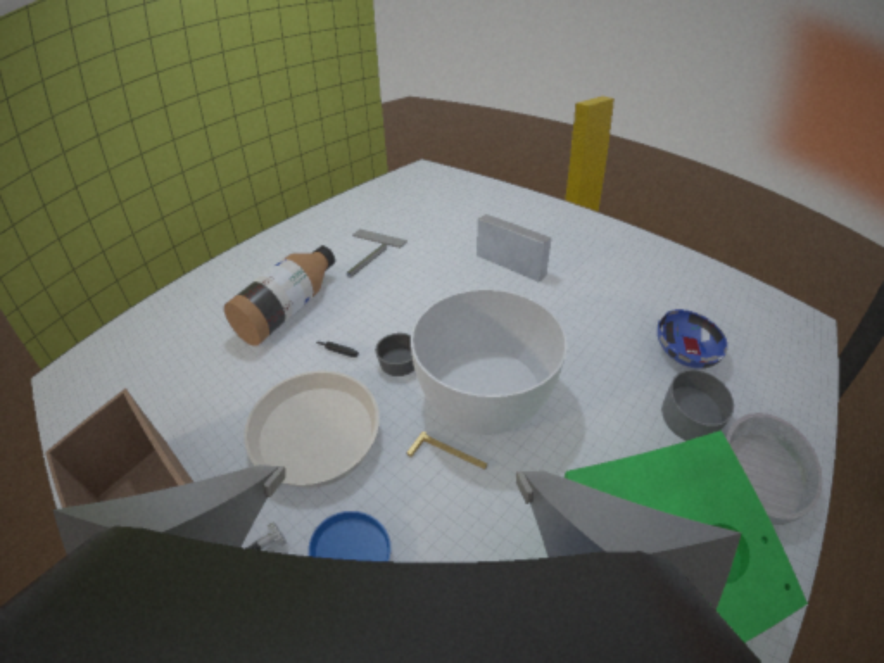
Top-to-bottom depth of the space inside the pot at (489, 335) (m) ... 0.066m
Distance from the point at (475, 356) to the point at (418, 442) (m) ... 0.114m
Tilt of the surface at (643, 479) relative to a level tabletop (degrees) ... 0 degrees
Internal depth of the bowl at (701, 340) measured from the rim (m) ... 0.021m
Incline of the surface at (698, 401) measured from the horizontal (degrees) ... 1 degree
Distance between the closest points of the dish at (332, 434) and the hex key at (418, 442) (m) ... 0.028m
